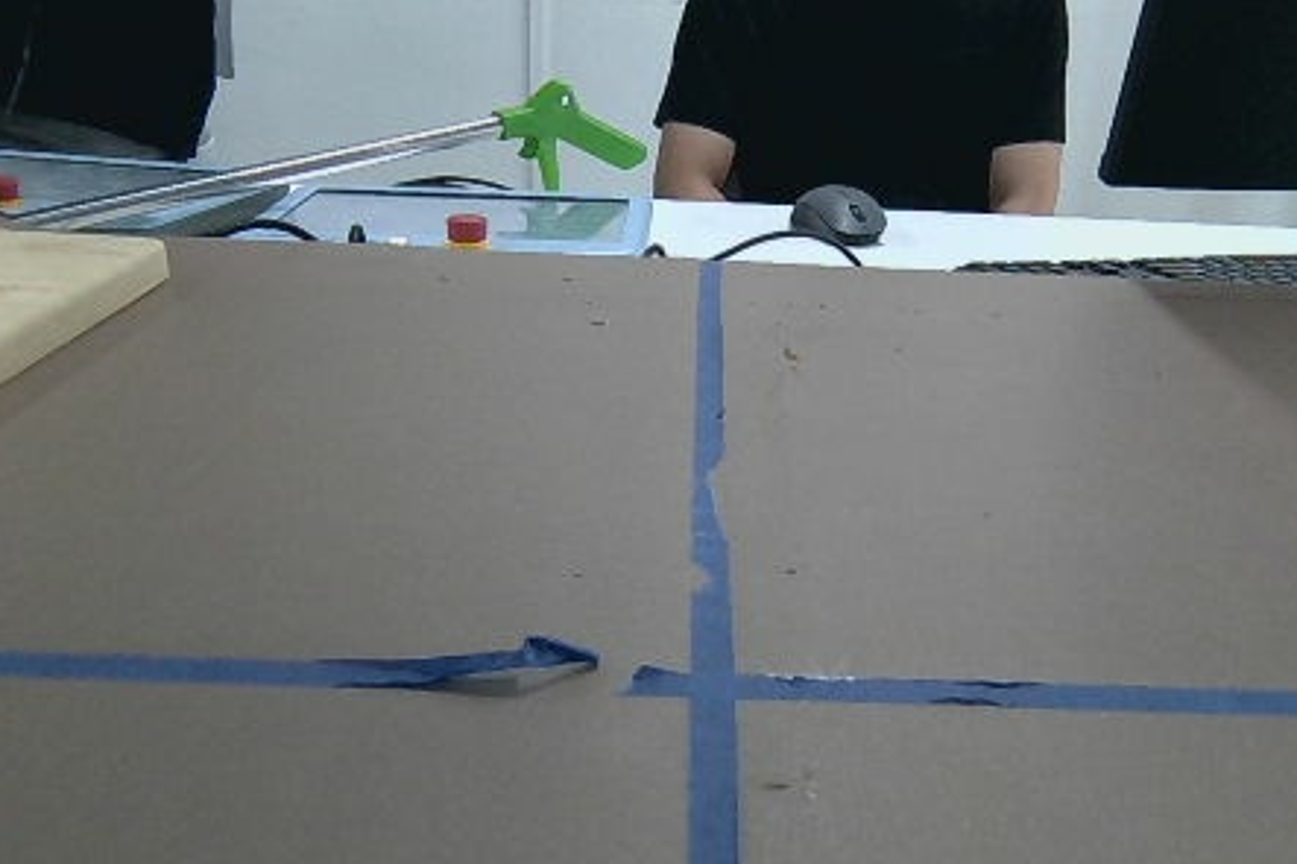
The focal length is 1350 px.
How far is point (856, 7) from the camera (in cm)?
156.6
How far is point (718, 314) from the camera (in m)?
0.574
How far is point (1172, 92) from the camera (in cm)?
68.6
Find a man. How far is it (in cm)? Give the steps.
Location: (873, 39)
Endpoints: (687, 12), (1064, 26)
Apparent size = sqrt((1064 - 687)^2 + (26 - 12)^2) = 377 px
Physical size ≈ 44.3 cm
Distance from the camera = focal length * physical size / apparent size = 1350 * 44.3 / 377 = 158.6 cm
